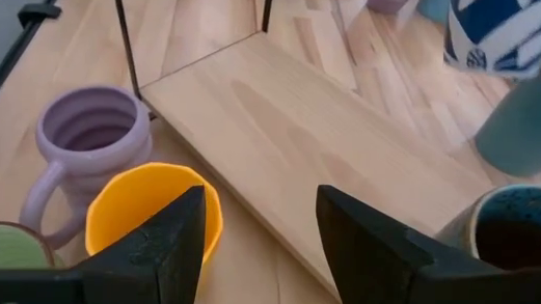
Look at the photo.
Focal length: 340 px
Straight-line range from the fingertips to the teal mug at (526, 129): 39.0 cm.
